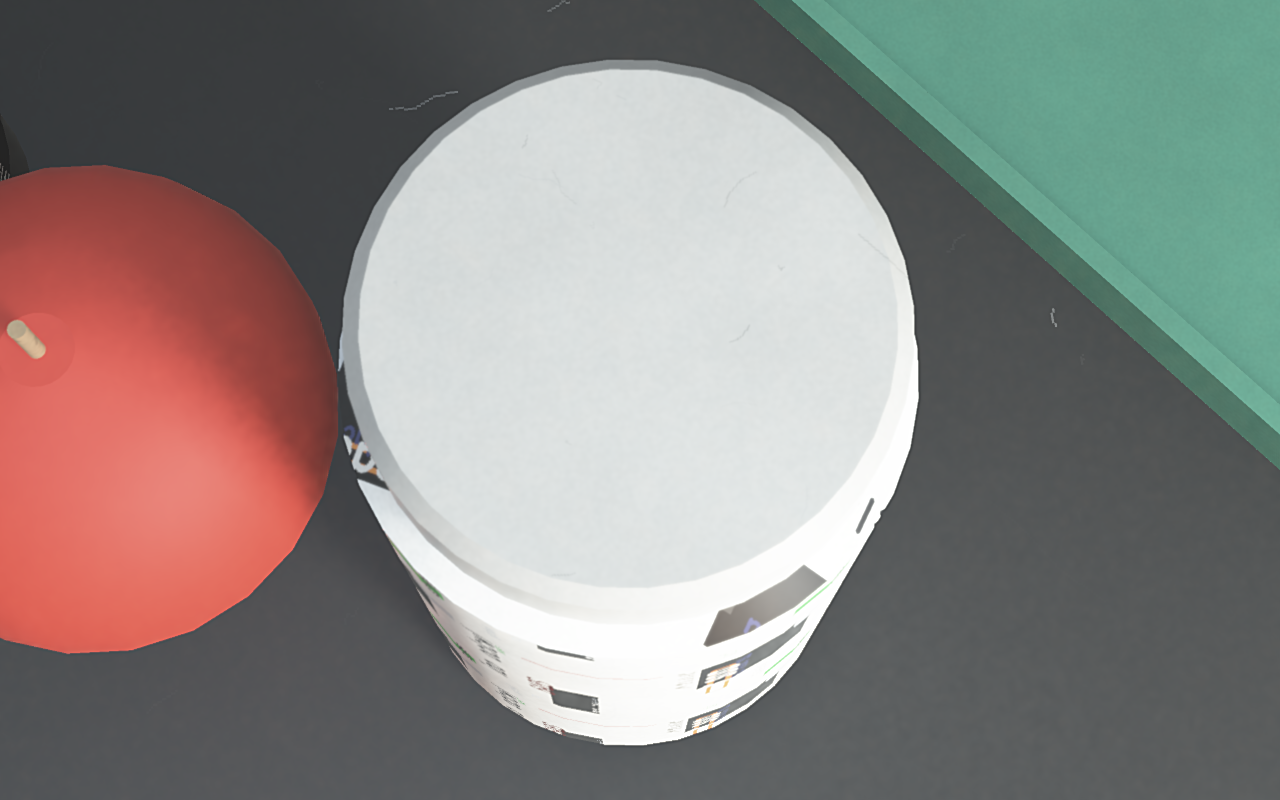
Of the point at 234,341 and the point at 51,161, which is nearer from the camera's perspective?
the point at 234,341

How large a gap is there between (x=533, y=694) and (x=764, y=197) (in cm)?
9.5

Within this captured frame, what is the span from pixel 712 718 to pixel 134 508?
93 millimetres

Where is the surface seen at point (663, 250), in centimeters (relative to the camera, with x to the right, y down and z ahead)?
(0.3, -1.6, 24.0)

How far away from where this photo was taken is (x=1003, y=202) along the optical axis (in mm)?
372

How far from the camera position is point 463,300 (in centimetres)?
23.8

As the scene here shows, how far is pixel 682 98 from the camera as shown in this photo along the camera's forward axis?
244 millimetres

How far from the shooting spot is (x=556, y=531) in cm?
23.2

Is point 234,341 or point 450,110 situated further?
point 450,110

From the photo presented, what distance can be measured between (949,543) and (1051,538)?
17mm

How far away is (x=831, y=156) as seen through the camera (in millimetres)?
243

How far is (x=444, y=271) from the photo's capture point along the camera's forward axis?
23.9 cm

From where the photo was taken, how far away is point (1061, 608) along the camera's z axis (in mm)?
363

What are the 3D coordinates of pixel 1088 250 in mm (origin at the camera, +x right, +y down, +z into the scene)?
(74, -25, 365)

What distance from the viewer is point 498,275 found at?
0.239m

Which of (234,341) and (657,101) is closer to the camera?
(657,101)

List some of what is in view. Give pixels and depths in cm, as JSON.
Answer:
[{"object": "jar", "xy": [627, 390], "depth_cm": 23.6}]

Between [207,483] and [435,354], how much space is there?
8.3cm
